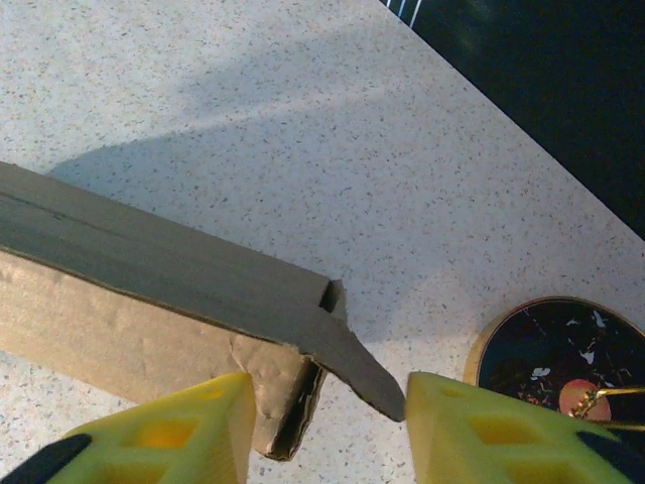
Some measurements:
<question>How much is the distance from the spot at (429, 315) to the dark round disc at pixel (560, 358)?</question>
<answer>95 mm.</answer>
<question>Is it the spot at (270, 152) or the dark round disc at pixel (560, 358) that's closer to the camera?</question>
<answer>The dark round disc at pixel (560, 358).</answer>
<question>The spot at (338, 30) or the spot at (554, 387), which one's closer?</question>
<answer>The spot at (554, 387).</answer>
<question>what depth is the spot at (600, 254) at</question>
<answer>332 mm.</answer>
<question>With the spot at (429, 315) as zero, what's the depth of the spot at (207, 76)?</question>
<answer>68 mm.</answer>
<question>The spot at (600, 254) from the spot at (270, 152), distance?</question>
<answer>296 mm.</answer>
